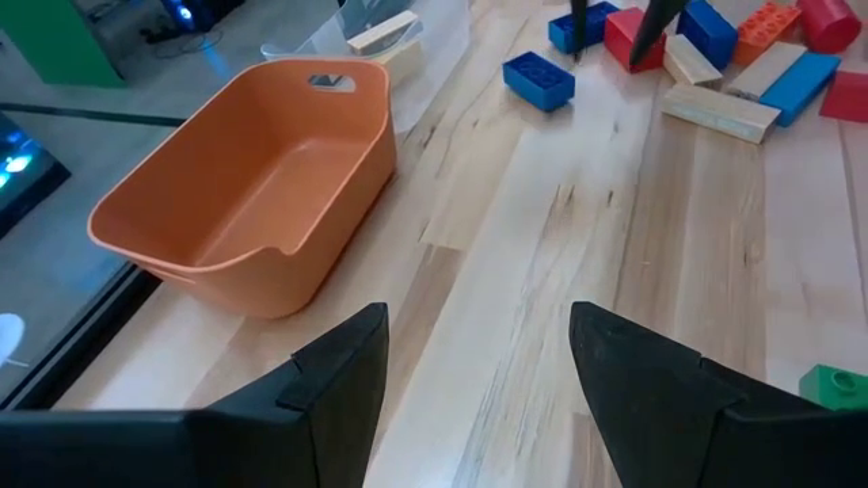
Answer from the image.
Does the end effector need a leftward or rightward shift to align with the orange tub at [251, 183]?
left

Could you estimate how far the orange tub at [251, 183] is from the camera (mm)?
383 mm

